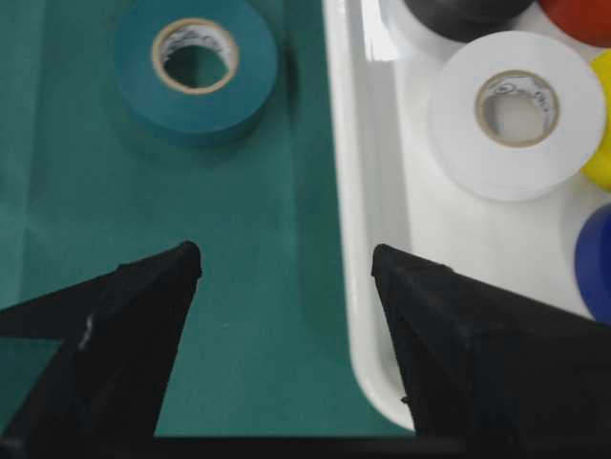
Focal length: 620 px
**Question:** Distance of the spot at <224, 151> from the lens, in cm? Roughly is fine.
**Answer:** 28

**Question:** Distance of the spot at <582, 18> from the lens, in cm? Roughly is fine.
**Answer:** 31

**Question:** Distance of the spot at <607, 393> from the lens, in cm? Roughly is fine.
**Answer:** 8

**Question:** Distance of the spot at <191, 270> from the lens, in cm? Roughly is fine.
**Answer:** 15

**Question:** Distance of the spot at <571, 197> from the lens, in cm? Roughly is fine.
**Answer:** 30

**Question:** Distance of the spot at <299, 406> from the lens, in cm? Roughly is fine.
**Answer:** 26

